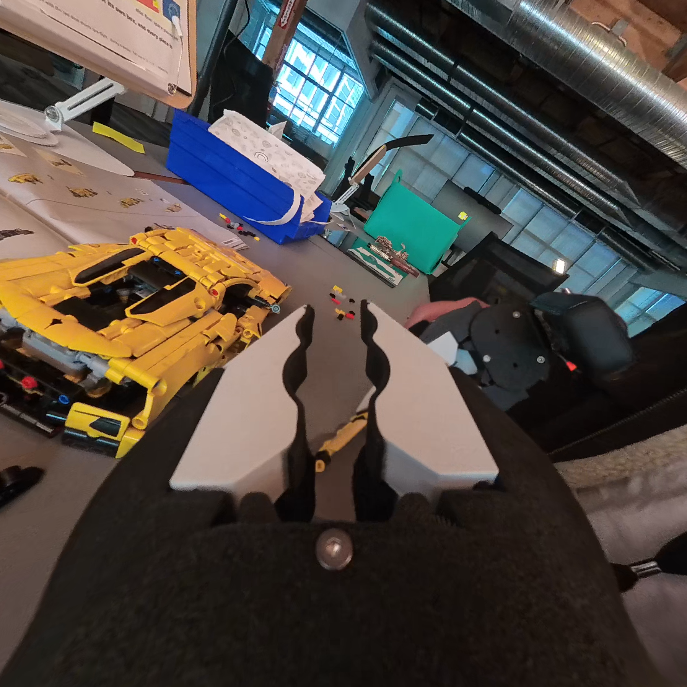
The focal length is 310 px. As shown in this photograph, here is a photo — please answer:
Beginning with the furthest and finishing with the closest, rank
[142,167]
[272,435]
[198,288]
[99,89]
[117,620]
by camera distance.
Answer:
1. [142,167]
2. [99,89]
3. [198,288]
4. [272,435]
5. [117,620]

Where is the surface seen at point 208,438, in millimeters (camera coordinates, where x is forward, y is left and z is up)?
(73, 32, -22)

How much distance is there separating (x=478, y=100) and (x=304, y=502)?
628.2cm

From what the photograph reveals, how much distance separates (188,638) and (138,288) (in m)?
0.221

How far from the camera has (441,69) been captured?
4597 mm

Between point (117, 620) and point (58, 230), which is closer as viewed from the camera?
point (117, 620)

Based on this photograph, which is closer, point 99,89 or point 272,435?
point 272,435

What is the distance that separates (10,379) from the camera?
15.1 cm

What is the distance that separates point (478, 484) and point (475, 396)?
0.026m

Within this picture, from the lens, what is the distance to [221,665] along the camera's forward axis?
0.131 ft

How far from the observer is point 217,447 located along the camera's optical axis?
71mm

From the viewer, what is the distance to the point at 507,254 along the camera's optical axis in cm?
134.8

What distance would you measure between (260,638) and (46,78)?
14.787ft

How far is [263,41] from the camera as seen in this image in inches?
190.49

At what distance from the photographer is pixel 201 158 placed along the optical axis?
21.71 inches

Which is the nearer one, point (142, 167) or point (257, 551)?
point (257, 551)

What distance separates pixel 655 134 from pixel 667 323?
4.070 meters

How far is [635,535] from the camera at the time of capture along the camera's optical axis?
0.780ft

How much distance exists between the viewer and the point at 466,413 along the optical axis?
0.080 metres

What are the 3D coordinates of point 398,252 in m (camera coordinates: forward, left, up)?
(1.375, -0.248, 0.414)

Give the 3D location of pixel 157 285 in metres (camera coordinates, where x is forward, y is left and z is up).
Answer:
(0.192, 0.117, 0.037)

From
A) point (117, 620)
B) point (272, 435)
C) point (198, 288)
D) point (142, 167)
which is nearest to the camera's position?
point (117, 620)

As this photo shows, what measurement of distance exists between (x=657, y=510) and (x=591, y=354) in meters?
0.172
